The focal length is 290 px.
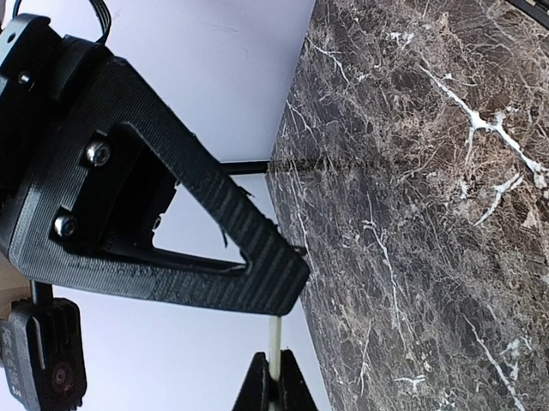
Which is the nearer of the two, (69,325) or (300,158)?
(69,325)

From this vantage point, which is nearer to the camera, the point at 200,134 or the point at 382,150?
the point at 382,150

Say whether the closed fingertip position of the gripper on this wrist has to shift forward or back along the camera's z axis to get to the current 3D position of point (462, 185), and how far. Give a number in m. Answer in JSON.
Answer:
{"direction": "forward", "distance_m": 0.155}

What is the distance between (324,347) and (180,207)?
0.552 m

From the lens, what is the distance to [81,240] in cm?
7.0

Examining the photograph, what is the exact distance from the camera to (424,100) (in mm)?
281

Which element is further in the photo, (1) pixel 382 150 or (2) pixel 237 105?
(2) pixel 237 105

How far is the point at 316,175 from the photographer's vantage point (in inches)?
22.33

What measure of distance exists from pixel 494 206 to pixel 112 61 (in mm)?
290

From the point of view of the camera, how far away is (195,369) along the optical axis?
1.964 ft

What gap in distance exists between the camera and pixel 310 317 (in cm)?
65.5

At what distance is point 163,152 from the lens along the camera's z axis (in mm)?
68

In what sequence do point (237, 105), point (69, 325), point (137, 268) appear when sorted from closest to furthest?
point (137, 268) < point (69, 325) < point (237, 105)

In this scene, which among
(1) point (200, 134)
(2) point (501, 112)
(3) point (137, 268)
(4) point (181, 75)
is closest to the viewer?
(3) point (137, 268)

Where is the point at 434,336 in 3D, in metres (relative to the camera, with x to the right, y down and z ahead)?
(0.198, 0.154, 0.288)

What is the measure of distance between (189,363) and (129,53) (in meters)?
0.720

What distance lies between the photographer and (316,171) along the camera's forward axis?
56.5cm

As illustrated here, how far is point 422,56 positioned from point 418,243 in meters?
0.217

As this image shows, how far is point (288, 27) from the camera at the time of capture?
576 millimetres

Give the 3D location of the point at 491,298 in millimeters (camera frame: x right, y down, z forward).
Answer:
(213, 87, 214)

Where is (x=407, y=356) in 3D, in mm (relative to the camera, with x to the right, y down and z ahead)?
(189, 204, 333)

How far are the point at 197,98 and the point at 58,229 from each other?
70.9cm

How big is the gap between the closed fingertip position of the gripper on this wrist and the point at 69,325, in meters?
0.083

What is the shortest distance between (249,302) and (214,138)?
0.810 m

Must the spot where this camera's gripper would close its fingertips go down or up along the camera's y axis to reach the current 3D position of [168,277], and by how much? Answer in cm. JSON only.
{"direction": "up", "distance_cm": 3.7}

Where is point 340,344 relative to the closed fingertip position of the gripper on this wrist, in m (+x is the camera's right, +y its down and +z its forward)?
(0.139, 0.212, 0.422)

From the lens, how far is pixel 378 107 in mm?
360
